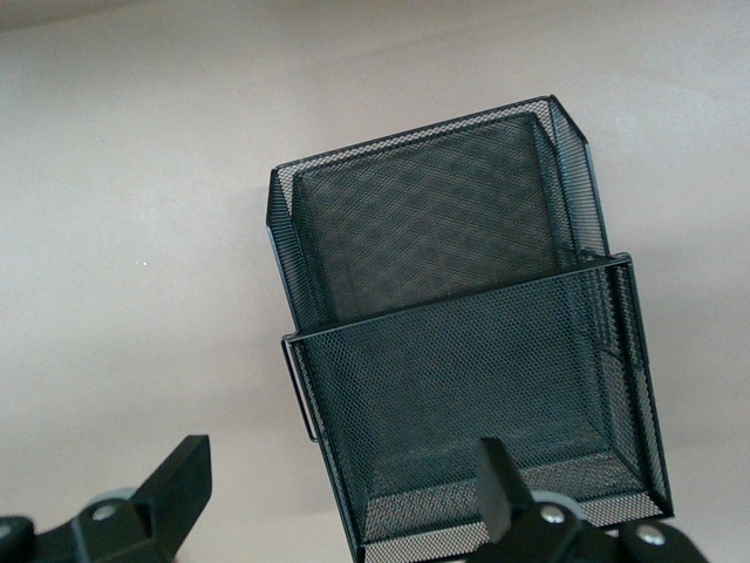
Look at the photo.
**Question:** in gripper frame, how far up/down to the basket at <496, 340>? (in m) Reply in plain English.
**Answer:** Go 0.035 m down.

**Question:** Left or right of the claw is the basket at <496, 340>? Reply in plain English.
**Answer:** From what I can see, right.

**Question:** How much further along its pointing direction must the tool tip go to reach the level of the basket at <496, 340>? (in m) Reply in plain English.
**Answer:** Something like 0.303 m.

